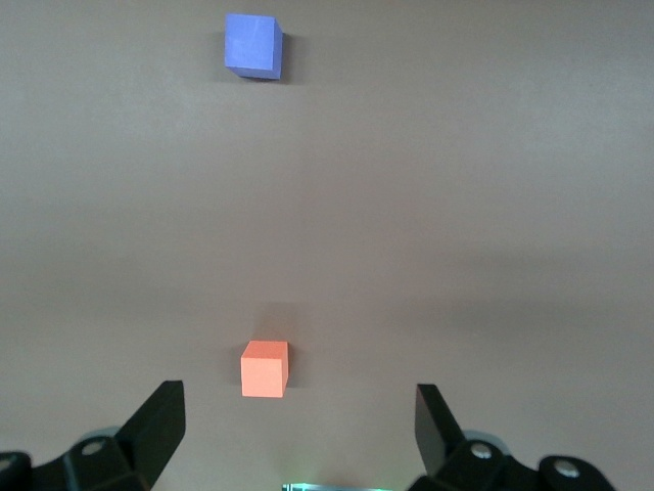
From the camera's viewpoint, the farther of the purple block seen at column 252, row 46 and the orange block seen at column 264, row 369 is the orange block.
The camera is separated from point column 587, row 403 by 632 mm.
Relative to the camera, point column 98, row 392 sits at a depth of 661 mm.
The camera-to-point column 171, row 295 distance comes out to 617 mm.
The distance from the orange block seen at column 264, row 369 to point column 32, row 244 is 409 mm.
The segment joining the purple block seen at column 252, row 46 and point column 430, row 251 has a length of 365 mm.
